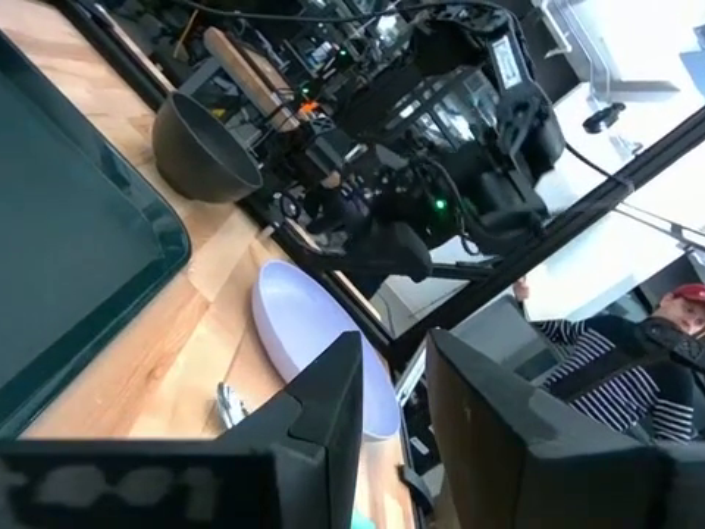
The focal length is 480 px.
Q: How far is the point at (110, 351) from where the picture was taken? Don't use digits.
A: thirty-two centimetres
Q: What distance separates the point at (629, 265) from the camera? Don't use digits.
A: four hundred twenty-seven centimetres
Q: how far apart the point at (105, 157) and the point at (19, 293)
Don't use digits.
A: twenty-two centimetres
Q: How far would I have to move to get from the point at (213, 387) to the point at (110, 351) in a straight line? Don't use digits.
A: nine centimetres
Q: Please verify whether the lens is less than 500 centimetres from the point at (269, 81). (Y/N)
A: Y
